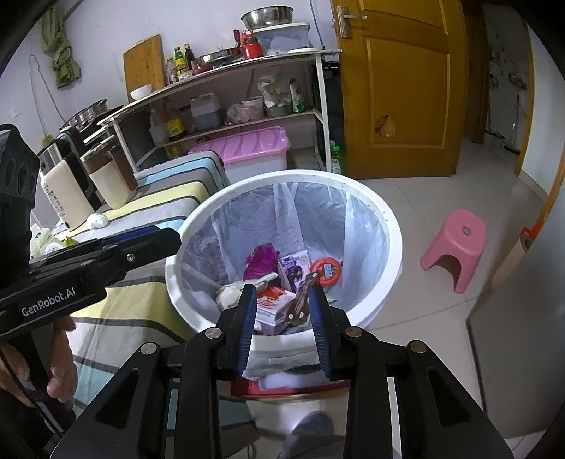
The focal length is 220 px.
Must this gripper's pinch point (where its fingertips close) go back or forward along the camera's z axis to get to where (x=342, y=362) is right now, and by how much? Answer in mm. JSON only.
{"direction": "back", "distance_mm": 63}

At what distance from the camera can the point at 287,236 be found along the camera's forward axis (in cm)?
34.5

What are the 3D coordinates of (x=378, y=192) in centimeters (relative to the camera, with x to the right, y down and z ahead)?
(52.6, -24.3, 107.6)

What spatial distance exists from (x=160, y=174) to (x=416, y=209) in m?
1.093

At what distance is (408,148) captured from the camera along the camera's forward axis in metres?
1.012

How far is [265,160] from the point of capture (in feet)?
2.930

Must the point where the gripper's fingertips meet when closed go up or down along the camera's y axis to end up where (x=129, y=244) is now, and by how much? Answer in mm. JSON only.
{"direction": "up", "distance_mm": 32}

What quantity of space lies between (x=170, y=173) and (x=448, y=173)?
1.564 metres

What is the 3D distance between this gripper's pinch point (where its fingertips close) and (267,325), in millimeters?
133

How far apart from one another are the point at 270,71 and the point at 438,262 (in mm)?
1167

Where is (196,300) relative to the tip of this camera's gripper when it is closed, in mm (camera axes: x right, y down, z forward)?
(-82, 24, 63)

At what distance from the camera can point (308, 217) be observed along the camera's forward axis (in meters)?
0.329

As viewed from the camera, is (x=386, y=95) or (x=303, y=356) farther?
(x=386, y=95)

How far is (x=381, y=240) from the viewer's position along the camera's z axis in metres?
0.207

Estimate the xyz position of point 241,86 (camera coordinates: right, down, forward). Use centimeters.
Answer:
(-23.9, -91.0, 106.3)

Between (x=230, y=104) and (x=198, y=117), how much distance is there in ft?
0.734

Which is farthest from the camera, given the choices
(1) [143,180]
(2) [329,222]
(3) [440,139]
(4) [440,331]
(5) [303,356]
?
(3) [440,139]

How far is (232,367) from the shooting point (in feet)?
0.207

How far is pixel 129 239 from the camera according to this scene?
0.354 feet

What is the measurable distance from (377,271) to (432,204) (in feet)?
3.520

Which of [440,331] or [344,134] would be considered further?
[344,134]

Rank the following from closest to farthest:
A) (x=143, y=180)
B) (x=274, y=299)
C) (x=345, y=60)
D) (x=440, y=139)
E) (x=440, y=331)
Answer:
(x=274, y=299) → (x=143, y=180) → (x=440, y=331) → (x=345, y=60) → (x=440, y=139)

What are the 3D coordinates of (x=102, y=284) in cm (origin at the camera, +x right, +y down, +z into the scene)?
(-8.3, 2.2, 7.5)

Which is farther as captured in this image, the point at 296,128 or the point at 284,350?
the point at 296,128

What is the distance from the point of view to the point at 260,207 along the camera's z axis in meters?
0.318

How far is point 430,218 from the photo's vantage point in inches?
35.00

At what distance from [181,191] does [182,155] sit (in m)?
1.063
